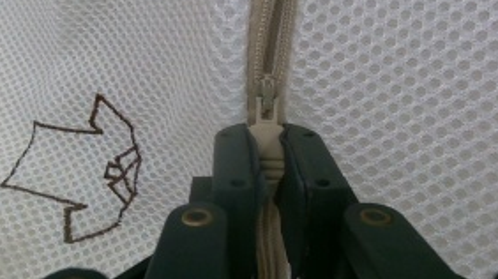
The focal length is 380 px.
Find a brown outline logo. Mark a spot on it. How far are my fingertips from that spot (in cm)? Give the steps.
Where the fingertips would meet: at (260, 157), depth ≈ 11.4 cm
Brown outline logo: at (122, 168), depth ≈ 16.6 cm
Ahead = object depth - fingertip depth = 16.6 - 11.4 = 5.2 cm
Right of the fingertips ≈ -5.5 cm
Down from the fingertips ≈ 0.8 cm
Distance = sqrt(ahead^2 + right^2 + down^2) = sqrt(5.2^2 + (-5.5)^2 + 0.8^2) = 7.6 cm
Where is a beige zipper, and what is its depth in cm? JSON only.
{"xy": [262, 22], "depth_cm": 10.8}
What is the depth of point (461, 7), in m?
0.098
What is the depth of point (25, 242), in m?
0.154
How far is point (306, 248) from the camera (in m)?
0.076
